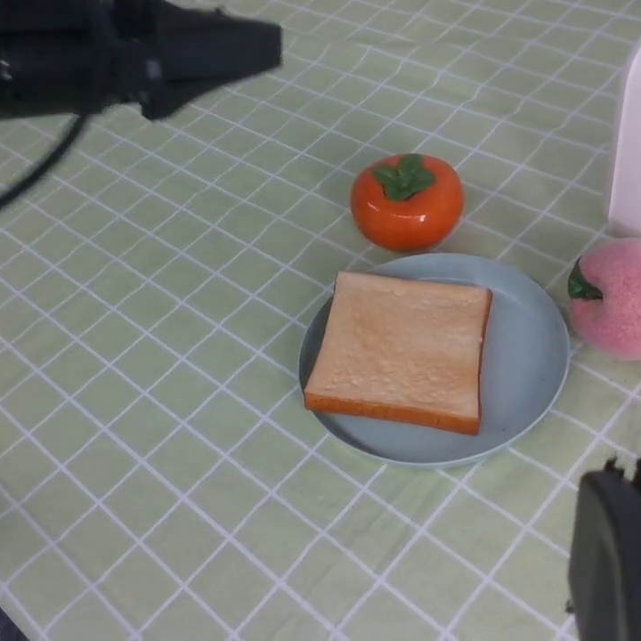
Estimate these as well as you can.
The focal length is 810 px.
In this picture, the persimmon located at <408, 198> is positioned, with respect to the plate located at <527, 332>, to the left.
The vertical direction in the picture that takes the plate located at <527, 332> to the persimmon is up.
